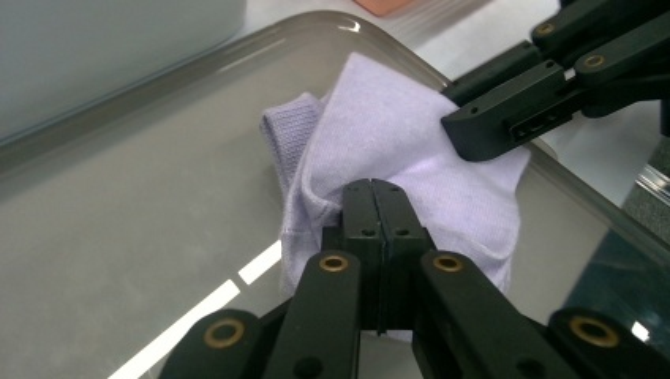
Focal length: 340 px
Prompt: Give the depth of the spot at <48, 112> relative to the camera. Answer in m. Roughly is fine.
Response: 0.13 m.

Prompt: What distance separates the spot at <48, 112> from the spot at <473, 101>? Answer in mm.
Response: 154 mm.

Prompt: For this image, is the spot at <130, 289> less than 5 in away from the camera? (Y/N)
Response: Y.

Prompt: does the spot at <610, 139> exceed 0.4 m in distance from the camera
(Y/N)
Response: N.

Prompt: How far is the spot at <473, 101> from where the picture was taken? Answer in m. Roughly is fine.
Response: 0.11 m.

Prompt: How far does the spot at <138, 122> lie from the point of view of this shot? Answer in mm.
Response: 136 mm.

